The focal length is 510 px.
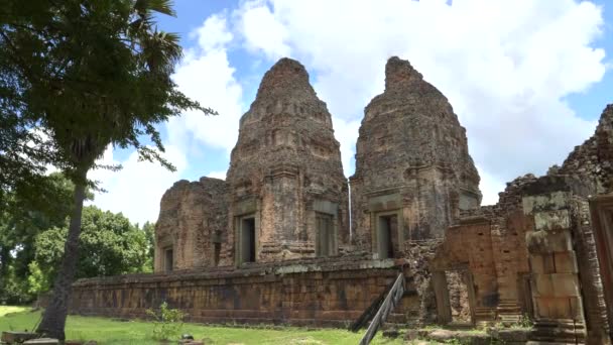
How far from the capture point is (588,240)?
25.4 ft

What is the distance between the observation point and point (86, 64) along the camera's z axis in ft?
16.8

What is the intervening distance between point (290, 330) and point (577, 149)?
7979 millimetres

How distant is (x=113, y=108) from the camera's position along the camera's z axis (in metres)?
5.93

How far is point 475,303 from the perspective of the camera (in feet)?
38.1

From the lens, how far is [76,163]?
689cm

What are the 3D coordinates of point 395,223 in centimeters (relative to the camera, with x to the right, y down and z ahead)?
(367, 210, 2089)

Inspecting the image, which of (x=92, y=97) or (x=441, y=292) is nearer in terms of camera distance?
(x=92, y=97)

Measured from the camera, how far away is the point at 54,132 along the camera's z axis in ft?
19.6

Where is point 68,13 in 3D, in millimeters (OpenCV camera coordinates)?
(-2347, -1563, 4996)

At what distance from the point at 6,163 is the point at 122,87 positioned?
183 cm

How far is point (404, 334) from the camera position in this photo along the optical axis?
9.75m

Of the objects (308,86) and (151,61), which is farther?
(308,86)

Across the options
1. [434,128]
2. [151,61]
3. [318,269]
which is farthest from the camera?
[434,128]

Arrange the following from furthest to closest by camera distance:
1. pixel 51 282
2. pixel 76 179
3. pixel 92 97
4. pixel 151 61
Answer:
pixel 51 282 → pixel 151 61 → pixel 76 179 → pixel 92 97

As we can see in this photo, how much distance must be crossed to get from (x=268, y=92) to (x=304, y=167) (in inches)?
162

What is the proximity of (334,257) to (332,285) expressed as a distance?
7.67ft

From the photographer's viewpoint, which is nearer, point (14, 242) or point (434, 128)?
point (434, 128)

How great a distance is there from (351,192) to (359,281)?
344 inches

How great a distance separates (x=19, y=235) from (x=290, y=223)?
86.1ft

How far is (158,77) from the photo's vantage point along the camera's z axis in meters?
6.86

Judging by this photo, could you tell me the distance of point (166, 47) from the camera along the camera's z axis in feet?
38.4

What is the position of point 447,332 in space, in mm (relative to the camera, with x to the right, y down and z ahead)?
(2611, 2967, 9422)
